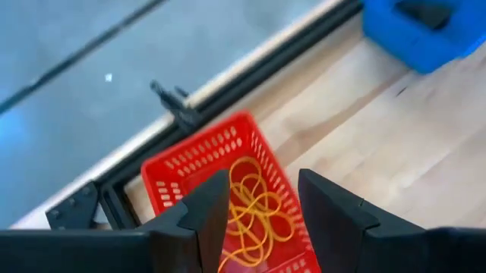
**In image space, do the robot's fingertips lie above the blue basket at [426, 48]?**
no

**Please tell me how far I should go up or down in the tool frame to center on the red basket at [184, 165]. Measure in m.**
0.056 down

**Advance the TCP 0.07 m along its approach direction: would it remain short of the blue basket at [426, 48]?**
yes

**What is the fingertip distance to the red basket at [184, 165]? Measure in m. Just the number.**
0.157

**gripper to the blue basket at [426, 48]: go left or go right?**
right

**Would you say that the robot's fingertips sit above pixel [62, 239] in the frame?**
yes

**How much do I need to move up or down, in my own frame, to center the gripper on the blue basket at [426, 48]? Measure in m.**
0.057 up

